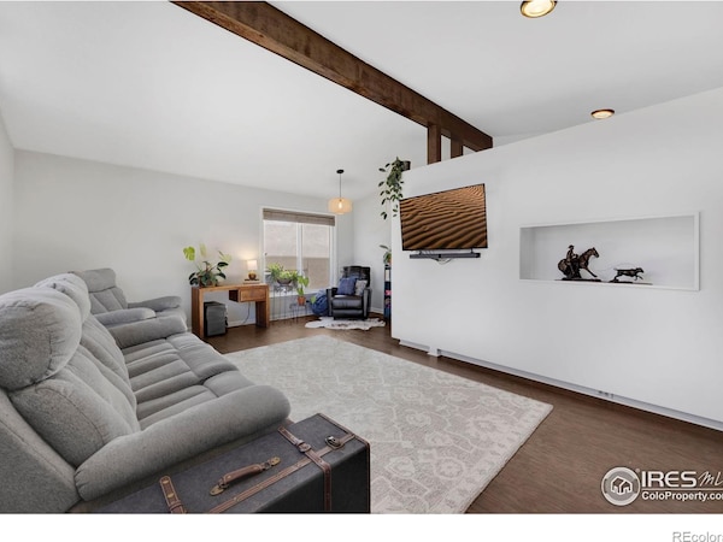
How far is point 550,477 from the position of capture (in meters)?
1.74

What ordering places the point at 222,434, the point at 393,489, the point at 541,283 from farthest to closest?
the point at 541,283 → the point at 393,489 → the point at 222,434

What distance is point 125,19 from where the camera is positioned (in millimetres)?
2114

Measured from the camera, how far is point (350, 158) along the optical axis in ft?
16.2

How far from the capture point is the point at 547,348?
296 cm

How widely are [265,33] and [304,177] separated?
3.42m

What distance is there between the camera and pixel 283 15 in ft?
7.35

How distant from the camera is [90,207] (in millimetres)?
4294

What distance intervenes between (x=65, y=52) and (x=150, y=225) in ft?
9.10

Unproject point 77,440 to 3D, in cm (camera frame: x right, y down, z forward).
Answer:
(-79, 47, 90)

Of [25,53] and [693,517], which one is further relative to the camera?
[25,53]

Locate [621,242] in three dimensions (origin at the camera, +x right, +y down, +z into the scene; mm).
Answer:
(2293, -249, 2822)

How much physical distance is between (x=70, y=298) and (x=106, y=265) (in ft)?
12.4

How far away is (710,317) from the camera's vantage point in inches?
86.8

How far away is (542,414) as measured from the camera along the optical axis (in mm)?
2413

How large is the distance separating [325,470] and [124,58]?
3143 mm

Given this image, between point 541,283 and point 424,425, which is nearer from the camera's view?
point 424,425

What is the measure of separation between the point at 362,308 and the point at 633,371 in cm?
399

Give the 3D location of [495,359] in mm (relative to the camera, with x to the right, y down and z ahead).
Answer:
(1390, 917, 3315)

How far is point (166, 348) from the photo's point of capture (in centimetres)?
243

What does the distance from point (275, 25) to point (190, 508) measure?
8.76ft

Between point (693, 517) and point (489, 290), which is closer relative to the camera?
point (693, 517)

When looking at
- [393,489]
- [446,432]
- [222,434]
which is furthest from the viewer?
[446,432]
